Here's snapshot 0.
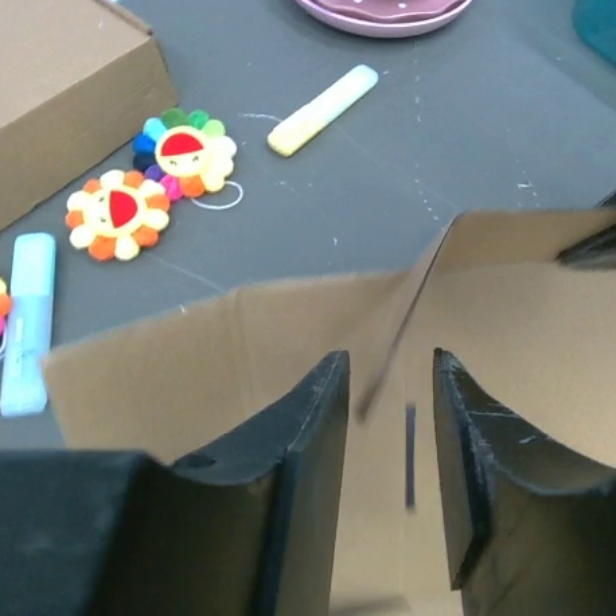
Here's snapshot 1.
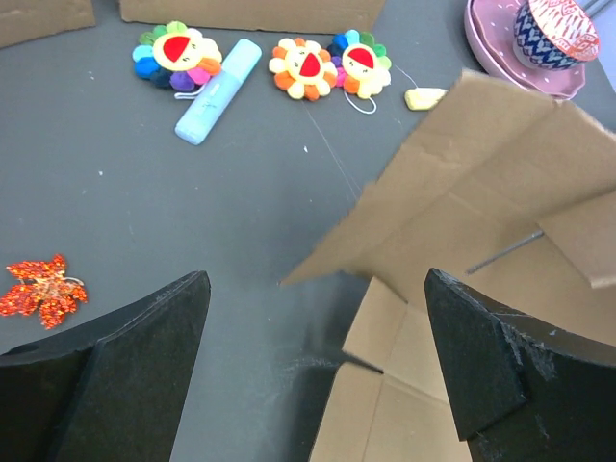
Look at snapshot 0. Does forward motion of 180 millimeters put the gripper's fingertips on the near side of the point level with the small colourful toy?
Yes.
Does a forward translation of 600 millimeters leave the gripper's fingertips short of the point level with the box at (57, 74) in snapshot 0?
No.
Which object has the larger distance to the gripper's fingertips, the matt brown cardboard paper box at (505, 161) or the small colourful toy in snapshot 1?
The small colourful toy.
